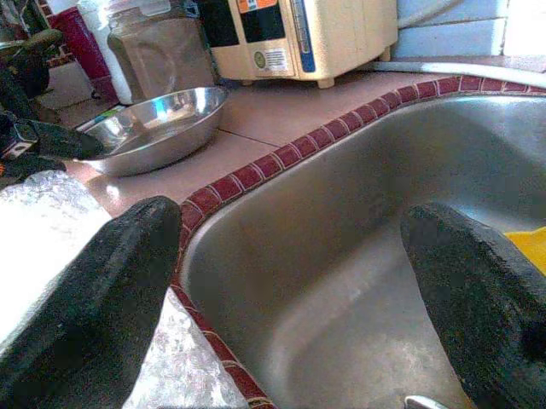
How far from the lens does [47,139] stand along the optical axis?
0.250 meters

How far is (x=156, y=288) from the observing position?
80 millimetres

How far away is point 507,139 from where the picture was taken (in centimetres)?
29.9

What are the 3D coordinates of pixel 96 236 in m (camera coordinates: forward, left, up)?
(0.074, 0.038, -0.008)

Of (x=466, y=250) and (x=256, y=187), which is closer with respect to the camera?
(x=466, y=250)

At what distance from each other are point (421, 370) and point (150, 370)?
9.09 inches

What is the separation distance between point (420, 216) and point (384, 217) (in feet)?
0.906

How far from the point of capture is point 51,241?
0.152m

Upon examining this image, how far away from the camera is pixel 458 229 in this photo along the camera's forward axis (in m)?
0.076

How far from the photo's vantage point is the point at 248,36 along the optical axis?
0.399 meters

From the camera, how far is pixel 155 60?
0.441 metres

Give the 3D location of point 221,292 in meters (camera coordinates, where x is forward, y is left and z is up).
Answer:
(0.242, 0.035, -0.066)

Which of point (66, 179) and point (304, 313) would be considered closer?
point (66, 179)

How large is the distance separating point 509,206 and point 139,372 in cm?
35.9

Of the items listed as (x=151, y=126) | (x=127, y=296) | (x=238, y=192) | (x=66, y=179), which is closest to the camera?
(x=127, y=296)

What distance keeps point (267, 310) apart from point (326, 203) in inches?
4.20

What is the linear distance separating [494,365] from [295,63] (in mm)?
349

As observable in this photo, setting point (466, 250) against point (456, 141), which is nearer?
point (466, 250)

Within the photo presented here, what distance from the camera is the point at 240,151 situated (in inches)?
11.82

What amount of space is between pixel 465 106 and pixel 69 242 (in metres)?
0.331

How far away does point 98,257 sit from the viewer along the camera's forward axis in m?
0.066

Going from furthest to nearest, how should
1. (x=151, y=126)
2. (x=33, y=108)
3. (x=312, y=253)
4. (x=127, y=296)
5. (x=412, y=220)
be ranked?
1. (x=33, y=108)
2. (x=151, y=126)
3. (x=312, y=253)
4. (x=412, y=220)
5. (x=127, y=296)

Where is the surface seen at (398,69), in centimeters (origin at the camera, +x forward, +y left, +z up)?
(38.5, -14.6, 14.7)
